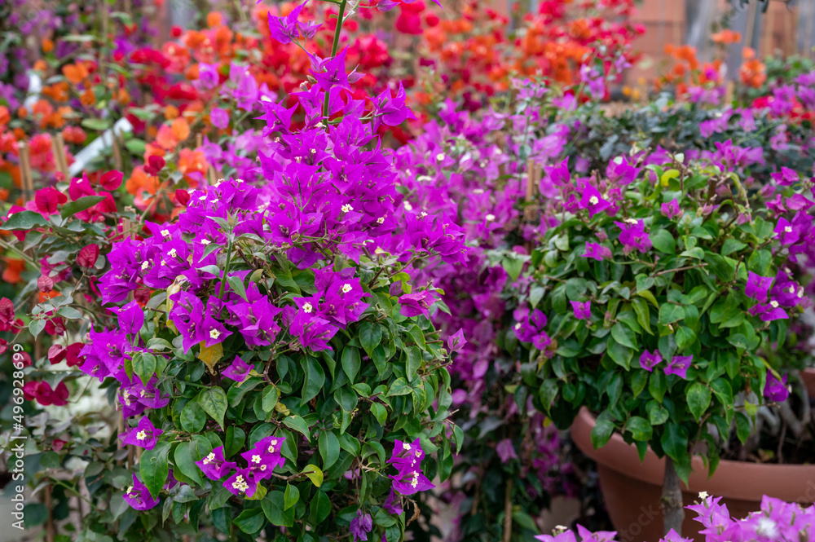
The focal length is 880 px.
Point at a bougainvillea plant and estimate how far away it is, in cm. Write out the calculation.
Pixel: (665, 303)
Edges: (668, 528), (727, 143)
Apparent size = sqrt((727 - 668)^2 + (528 - 143)^2) = 389 px
Actual size: about 54.0 cm
Distance from the camera = focal length * actual size / apparent size = 880 * 54.0 / 389 = 122.2 cm
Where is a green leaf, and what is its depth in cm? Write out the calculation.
Pixel: (155, 468)
Edges: (152, 496), (159, 442)
Apparent size = sqrt((159 - 152)^2 + (496 - 442)^2) = 54 px
Actual size: about 6.2 cm
Distance from the camera = focal length * actual size / apparent size = 880 * 6.2 / 54 = 101.0 cm
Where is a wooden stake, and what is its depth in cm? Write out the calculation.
Pixel: (25, 171)
Edges: (22, 141), (29, 200)
Apparent size = sqrt((29 - 22)^2 + (200 - 141)^2) = 59 px
Actual size: about 10.9 cm
Distance from the camera = focal length * actual size / apparent size = 880 * 10.9 / 59 = 162.6 cm
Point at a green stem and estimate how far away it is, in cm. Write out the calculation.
Pixel: (226, 267)
Edges: (220, 298), (231, 235)
Apparent size = sqrt((231 - 220)^2 + (298 - 235)^2) = 64 px
Actual size: about 7.1 cm
Distance from the camera = focal length * actual size / apparent size = 880 * 7.1 / 64 = 97.6 cm
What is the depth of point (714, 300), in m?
1.22
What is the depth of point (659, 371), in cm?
121.0
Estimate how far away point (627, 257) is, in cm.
126.1
